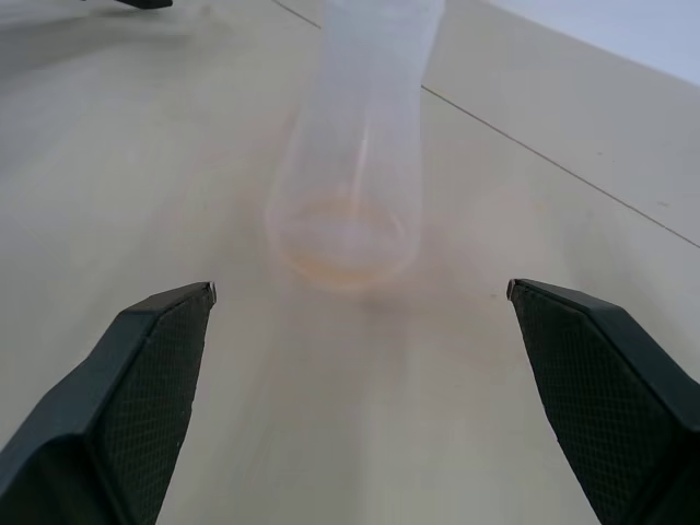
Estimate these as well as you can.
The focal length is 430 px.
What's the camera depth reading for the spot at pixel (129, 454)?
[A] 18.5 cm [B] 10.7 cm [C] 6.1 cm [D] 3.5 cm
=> C
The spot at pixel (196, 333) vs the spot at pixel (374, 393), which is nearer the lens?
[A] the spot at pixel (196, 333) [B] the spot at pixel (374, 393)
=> A
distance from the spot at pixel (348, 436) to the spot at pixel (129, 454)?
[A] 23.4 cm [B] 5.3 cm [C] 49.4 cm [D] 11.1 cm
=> D
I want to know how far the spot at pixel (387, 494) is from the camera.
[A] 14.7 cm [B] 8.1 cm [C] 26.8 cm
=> A
